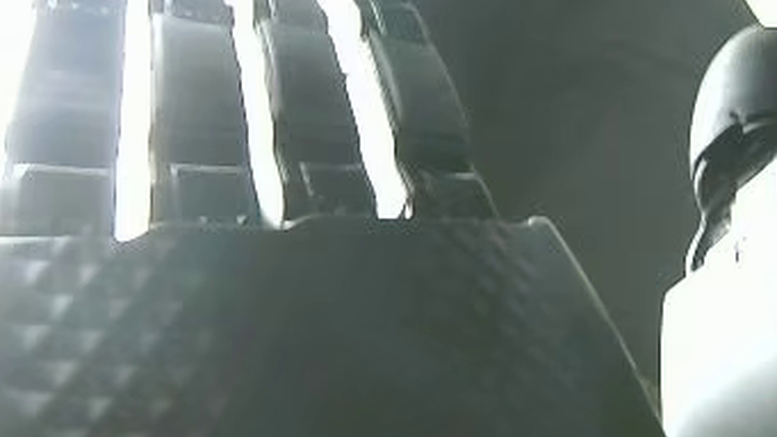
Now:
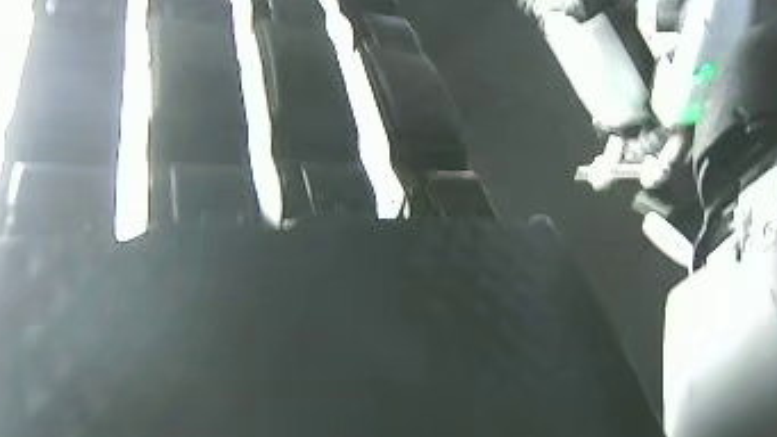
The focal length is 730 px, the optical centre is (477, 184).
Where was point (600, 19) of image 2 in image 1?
out of view
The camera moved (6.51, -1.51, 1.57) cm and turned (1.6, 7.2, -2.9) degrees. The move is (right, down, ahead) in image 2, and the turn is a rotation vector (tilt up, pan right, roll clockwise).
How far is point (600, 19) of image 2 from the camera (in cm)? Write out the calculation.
Match in image 1: out of view, so can't triangulate
Depth by eye ≈ 39.2 cm
